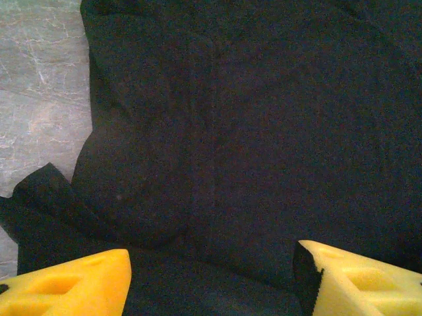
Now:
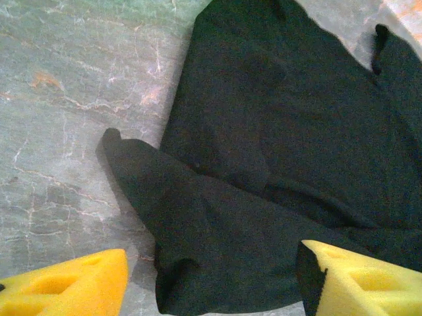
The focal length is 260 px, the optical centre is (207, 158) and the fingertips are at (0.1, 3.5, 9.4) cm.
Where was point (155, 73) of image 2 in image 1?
[40, 87]
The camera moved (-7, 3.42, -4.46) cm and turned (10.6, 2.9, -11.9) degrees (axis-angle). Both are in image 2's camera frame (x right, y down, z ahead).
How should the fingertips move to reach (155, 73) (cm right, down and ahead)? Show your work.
Same point in image 1: (40, 87)
Lens distortion: small
Corrected for the turn = (40, 87) rotated by (-10.6, -2.9, 11.9) degrees = (42, 102)
Parallax in x = 42 - 155 = -113 px
Pixels from centre = 42 - 207 = -165 px
Depth = (focal length × move right - pixels from centre × move ahead) / parallax = (260 × (-7) - (-165) × (-4.46)) / (-113) = (-1820 - 735.9) / (-113) = -2555.9 / (-113) = 22.6 cm
Right of the camera = (x - centre x) × depth / focal length = (155 - 207) × 22.6 / 260 = -4.5 cm
Down from the camera = (y - centre y) × depth / focal length = (73 - 158) × 22.6 / 260 = -7.4 cm
Offset = (right, down, depth) - fingertips = (-4.5, -7.4, 22.6) - (0.1, 3.5, 9.4) = (-4.6, -10.9, 13.2) cm
Between the fingers? no
